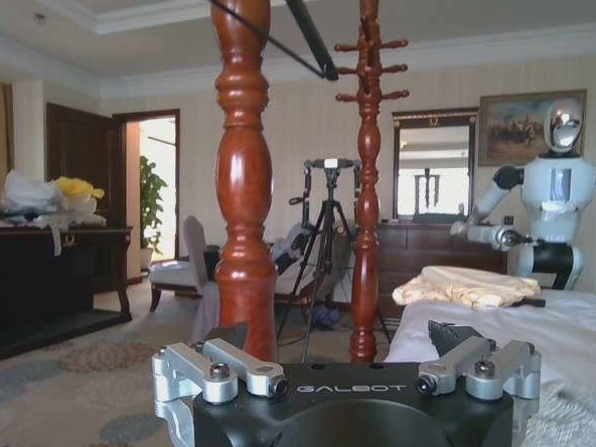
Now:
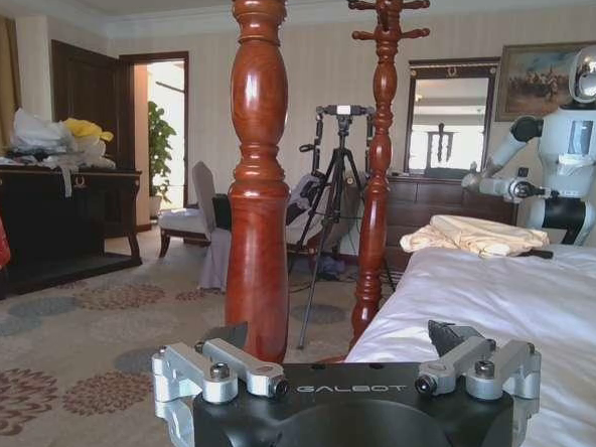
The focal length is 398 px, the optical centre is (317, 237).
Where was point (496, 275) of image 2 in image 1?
[490, 331]
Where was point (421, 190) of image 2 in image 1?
[411, 236]
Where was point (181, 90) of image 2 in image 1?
[173, 143]
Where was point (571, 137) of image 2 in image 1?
[552, 184]
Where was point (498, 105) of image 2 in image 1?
[480, 151]
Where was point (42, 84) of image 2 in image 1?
[36, 144]
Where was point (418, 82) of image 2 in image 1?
[402, 131]
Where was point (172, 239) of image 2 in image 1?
[163, 292]
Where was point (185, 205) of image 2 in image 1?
[177, 257]
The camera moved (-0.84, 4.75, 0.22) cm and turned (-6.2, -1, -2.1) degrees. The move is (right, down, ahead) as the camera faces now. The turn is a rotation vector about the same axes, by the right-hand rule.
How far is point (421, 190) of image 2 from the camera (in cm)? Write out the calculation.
In image 1: (411, 236)
Lens distortion: small
Without the rotation = (411, 236) rotated by (6.2, 1, 2.1) degrees = (420, 196)
Disparity in y = 196 − 190 = 6 px, too small to triangulate
Depth by eye ≈ 323.2 cm
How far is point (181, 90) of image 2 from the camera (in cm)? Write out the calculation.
In image 1: (173, 143)
Lens distortion: small
Without the rotation = (173, 143) rotated by (6.2, 1, 2.1) degrees = (181, 92)
Disparity in y = 92 − 90 = 2 px, too small to triangulate
Depth by eye ≈ 448.1 cm
